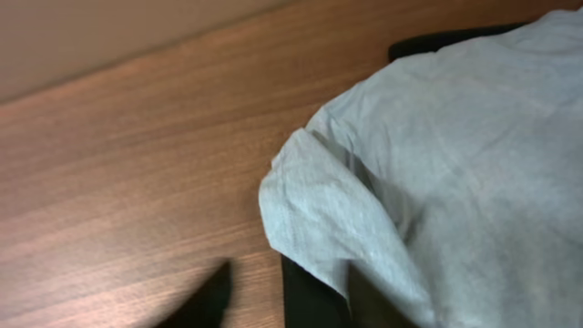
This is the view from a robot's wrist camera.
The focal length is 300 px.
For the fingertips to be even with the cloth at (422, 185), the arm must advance 0.138 metres.
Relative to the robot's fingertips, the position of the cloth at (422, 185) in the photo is higher.
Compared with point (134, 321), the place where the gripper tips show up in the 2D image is higher.
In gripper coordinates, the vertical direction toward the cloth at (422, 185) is down.
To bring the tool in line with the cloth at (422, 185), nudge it right.
